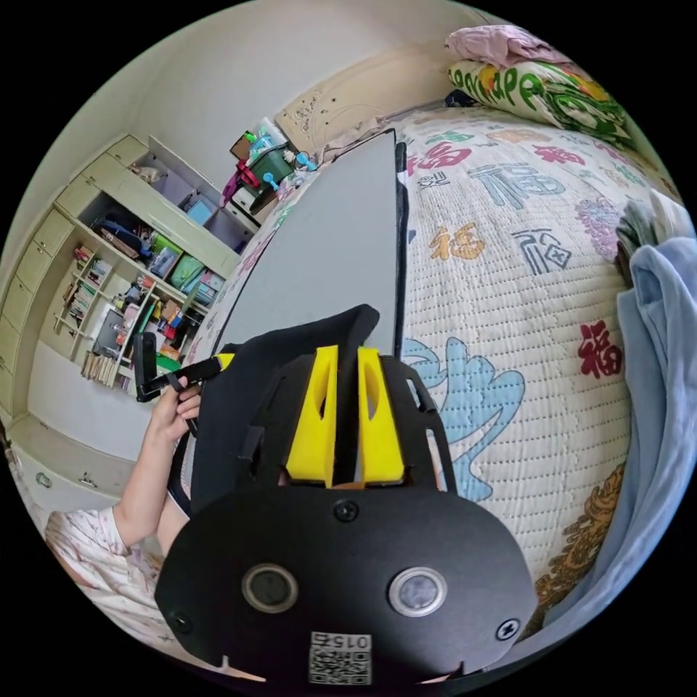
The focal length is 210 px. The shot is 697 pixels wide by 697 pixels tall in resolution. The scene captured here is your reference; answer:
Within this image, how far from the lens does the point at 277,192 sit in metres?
1.735

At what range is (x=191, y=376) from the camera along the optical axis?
401 mm

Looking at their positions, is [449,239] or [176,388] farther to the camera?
[176,388]

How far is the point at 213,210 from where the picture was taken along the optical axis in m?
2.694

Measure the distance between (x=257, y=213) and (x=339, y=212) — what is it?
7.773ft

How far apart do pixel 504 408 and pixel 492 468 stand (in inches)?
2.37

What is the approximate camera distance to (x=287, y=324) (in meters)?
0.413

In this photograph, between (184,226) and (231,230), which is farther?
(231,230)

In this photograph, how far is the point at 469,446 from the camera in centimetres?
17.1

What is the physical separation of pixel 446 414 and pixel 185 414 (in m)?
0.550

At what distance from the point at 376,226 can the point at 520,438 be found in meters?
0.436

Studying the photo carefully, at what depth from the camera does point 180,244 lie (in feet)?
7.449

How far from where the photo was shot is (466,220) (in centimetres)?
27.4

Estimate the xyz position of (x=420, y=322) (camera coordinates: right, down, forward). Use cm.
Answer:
(9.8, -4.3, 25.7)

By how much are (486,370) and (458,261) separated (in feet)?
0.554

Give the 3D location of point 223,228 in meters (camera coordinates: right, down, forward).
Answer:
(-2.323, -2.422, 3.066)

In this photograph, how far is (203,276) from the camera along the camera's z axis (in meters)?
2.776

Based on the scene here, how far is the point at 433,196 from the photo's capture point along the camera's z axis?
34.4 centimetres

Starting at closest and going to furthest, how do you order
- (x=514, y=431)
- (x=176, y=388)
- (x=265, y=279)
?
(x=514, y=431)
(x=176, y=388)
(x=265, y=279)

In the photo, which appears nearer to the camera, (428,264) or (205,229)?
(428,264)

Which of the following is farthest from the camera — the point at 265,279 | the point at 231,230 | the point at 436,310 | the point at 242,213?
the point at 231,230

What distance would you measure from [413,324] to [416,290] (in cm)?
5.7

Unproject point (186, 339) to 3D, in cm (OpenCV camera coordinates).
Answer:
(-269.7, -27.8, 285.3)
